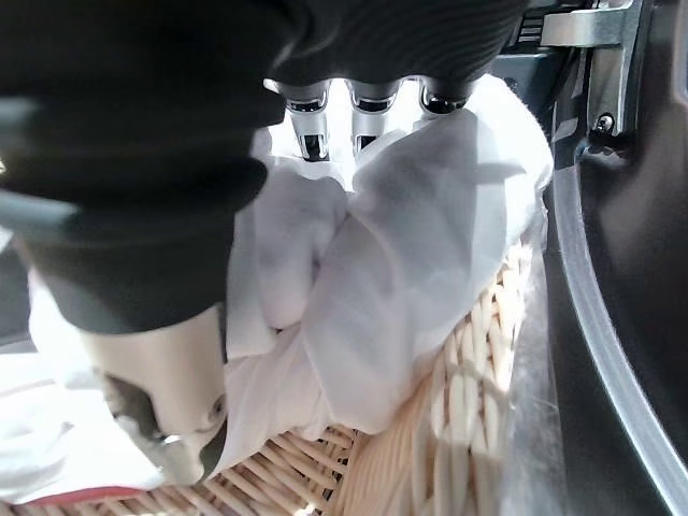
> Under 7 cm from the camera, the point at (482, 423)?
no
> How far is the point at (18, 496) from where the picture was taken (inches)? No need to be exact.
Close to 6 in.
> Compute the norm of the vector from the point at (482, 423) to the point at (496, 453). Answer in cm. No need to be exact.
My estimate is 1 cm.
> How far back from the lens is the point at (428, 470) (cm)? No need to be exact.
I'd estimate 11 cm.
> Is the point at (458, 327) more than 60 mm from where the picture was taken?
yes
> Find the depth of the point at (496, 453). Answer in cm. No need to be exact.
Somewhere near 11 cm.
